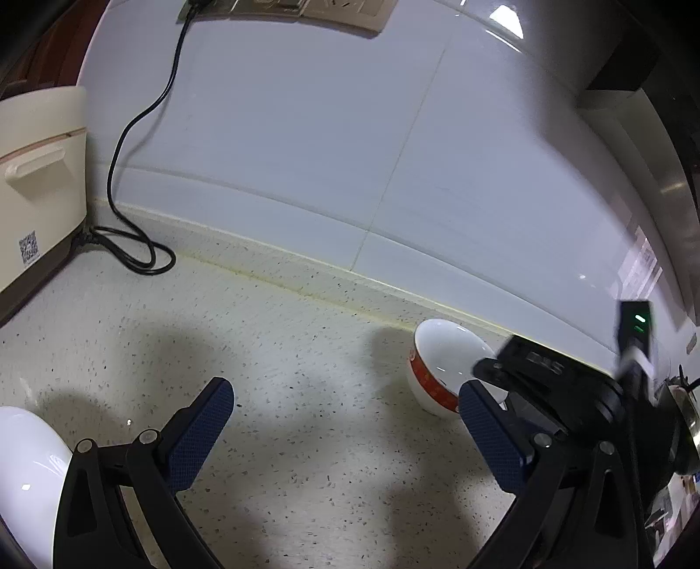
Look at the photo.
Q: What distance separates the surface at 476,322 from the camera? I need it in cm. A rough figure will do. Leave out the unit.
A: 34
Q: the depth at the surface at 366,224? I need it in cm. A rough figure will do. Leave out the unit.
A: 28
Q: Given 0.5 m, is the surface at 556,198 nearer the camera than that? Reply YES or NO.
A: YES
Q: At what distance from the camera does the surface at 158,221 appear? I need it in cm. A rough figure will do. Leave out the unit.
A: 27
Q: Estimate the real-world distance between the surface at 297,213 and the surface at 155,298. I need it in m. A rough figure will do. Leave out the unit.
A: 0.18
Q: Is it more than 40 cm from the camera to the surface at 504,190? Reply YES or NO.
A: NO
